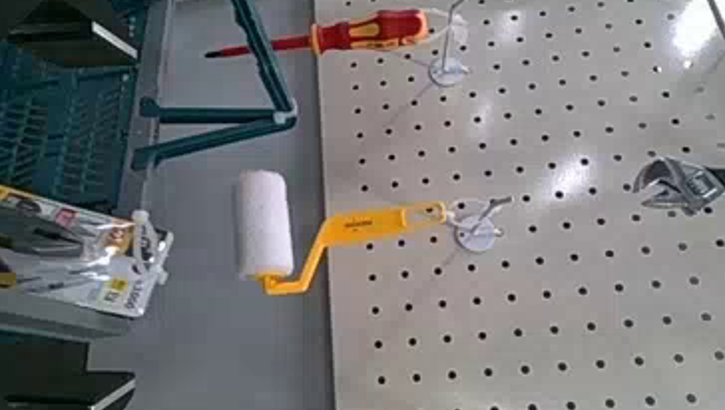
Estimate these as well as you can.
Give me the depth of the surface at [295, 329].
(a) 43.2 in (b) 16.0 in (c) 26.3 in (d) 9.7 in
b
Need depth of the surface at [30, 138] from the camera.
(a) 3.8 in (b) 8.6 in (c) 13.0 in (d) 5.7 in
c
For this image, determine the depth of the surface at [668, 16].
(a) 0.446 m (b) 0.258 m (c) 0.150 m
a
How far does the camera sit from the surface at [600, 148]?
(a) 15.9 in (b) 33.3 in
a
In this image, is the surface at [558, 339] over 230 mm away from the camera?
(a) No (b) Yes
b
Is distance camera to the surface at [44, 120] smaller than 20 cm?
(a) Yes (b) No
b
